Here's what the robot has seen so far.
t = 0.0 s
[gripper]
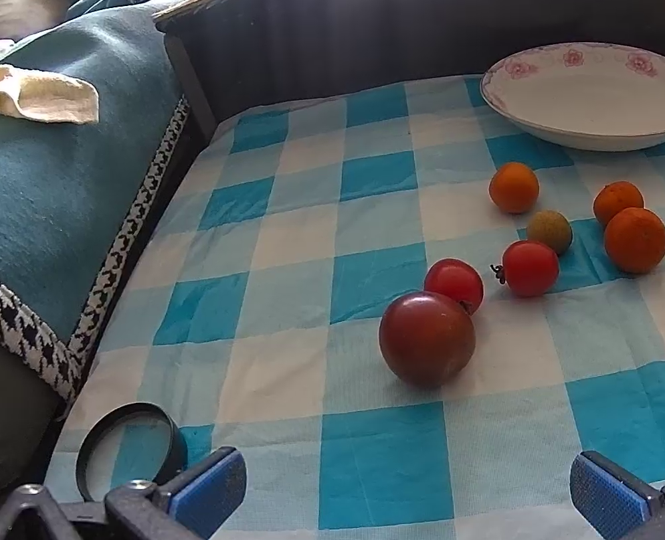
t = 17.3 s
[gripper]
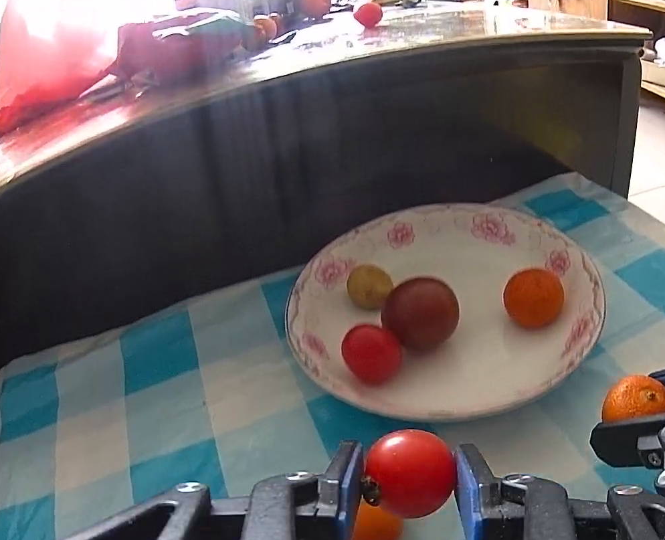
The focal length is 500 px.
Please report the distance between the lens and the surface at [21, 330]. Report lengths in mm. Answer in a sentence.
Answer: The depth at the surface at [21, 330] is 325 mm.
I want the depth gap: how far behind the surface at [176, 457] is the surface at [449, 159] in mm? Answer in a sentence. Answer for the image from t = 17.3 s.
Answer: Compared with the surface at [176, 457], the surface at [449, 159] is farther from the lens by 113 mm.
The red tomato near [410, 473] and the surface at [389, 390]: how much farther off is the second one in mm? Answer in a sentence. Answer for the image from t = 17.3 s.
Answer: How much farther the surface at [389, 390] is than the red tomato near [410, 473] from the camera: 127 mm.
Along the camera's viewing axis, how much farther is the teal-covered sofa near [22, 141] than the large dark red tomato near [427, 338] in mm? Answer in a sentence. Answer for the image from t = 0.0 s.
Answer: Along the optical axis, the teal-covered sofa near [22, 141] is offset behind the large dark red tomato near [427, 338] by 77 mm.
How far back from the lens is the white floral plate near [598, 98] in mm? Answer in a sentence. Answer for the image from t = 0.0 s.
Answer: Relative to the camera, the white floral plate near [598, 98] sits at a depth of 352 mm.
